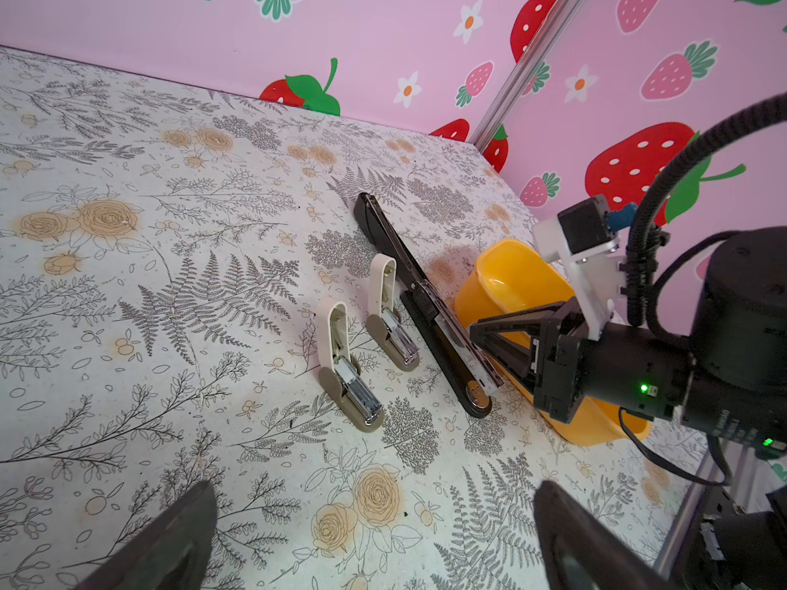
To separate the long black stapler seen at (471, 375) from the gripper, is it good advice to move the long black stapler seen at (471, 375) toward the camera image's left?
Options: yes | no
no
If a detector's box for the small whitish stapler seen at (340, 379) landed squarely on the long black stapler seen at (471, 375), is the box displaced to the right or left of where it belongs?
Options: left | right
right
